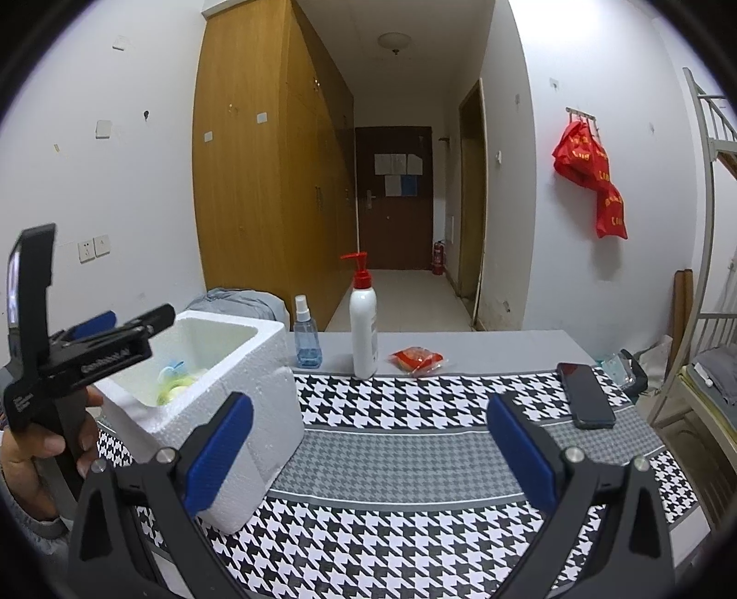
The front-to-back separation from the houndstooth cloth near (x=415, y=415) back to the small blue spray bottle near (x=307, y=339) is 4.1 inches.
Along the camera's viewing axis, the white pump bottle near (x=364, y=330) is 16.7 inches out.
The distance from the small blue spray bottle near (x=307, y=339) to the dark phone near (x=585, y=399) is 19.0 inches.
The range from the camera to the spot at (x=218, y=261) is 59.4 inches.
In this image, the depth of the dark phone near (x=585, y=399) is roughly 13.2 inches.
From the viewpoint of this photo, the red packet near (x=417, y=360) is 18.3 inches away.
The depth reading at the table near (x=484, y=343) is 21.4 inches.
